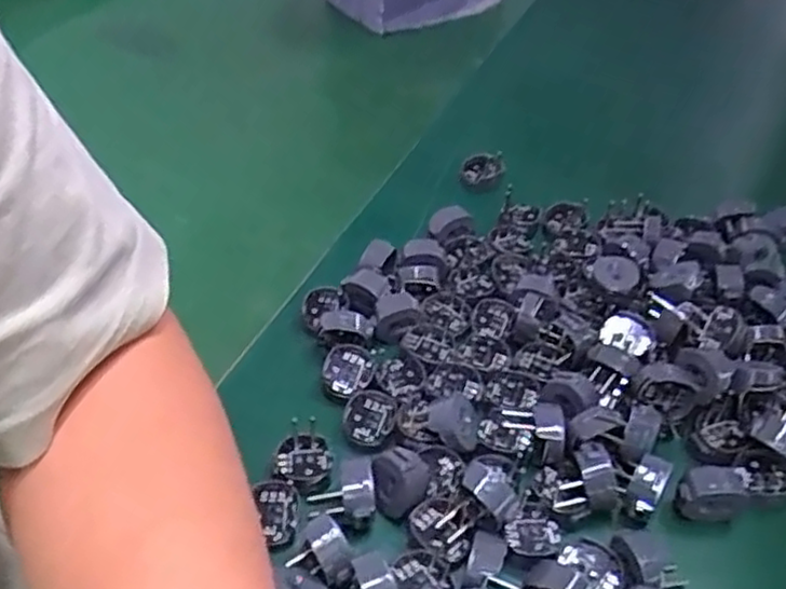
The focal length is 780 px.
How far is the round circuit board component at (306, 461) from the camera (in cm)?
35.9
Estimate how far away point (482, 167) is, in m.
0.528
